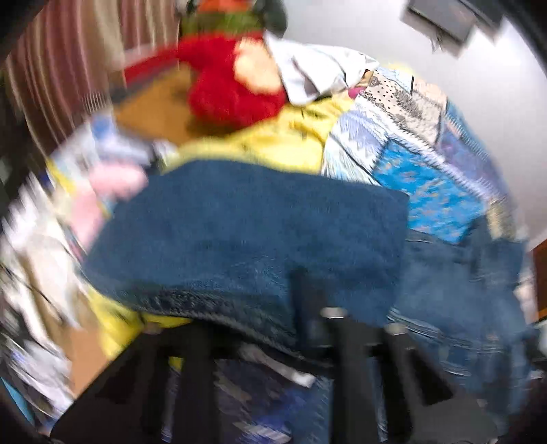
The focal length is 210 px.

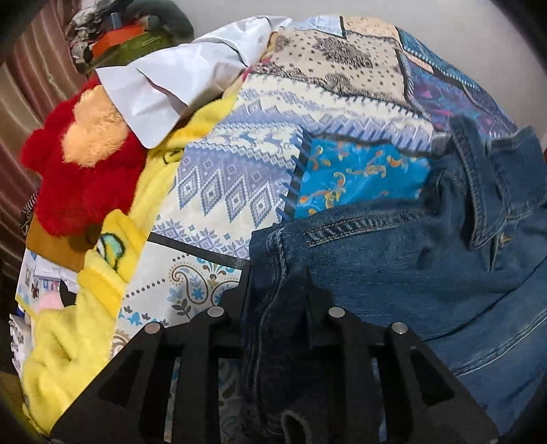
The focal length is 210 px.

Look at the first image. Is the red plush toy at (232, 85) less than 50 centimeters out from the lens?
yes

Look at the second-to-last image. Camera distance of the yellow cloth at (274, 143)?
21.7 centimeters

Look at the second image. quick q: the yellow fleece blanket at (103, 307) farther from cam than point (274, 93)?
no

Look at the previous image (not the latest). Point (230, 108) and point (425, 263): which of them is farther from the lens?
point (230, 108)

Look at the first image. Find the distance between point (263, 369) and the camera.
14.3 centimeters

